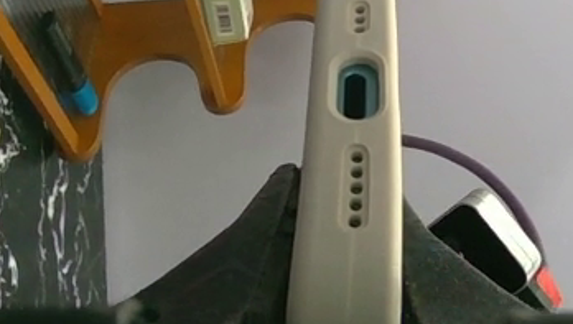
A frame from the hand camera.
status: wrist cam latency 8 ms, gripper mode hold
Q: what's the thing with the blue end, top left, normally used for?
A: Probably writing or marking
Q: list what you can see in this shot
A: A cream piece with cutouts between dark gripper fingers, a wooden shelf-like piece, a blue-ended pen-like item, a small box with a barcode, a purple cable, a black and silver-white device with something red beside it, and a black marbled surface.
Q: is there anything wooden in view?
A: Yes, there's an orange-brown wooden piece with curved edges at the top.
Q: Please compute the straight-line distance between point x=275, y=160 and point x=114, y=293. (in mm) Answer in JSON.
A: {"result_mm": 233}
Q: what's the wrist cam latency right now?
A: 8 ms
